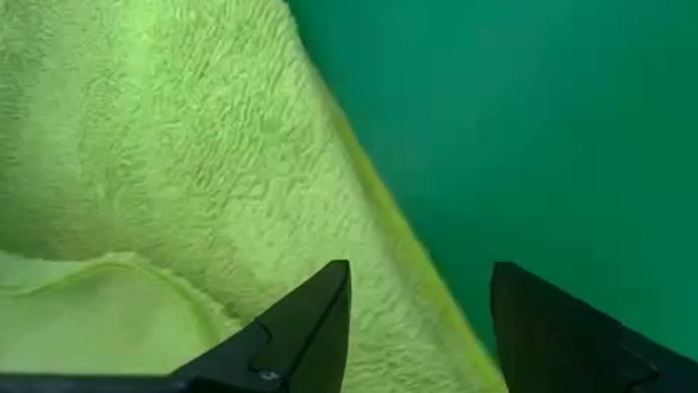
What distance is the point at x=185, y=282 from the camera at?
a. 5.7 inches
b. 10.4 inches
a
I need the actual distance from the point at x=413, y=194 to the point at x=198, y=263, not the on-screen one.
a. 8.2 inches
b. 2.7 inches
c. 5.7 inches
d. 3.9 inches
b
Let me know the depth of the point at x=198, y=263.
a. 5.8 inches
b. 8.2 inches
a
Work out how far the point at x=571, y=240 is from the camera's viewpoint.
a. 2.9 inches
b. 5.2 inches
c. 1.6 inches
d. 9.5 inches
b
Depth of the point at x=605, y=223 from the viewer?
a. 2.9 inches
b. 5.2 inches
c. 9.4 inches
b
How far is the point at x=163, y=39 from me, looking through this camera?
a. 11.0 inches
b. 5.7 inches
b
Let me know the depth of the point at x=413, y=194.
a. 3.2 inches
b. 5.6 inches
b
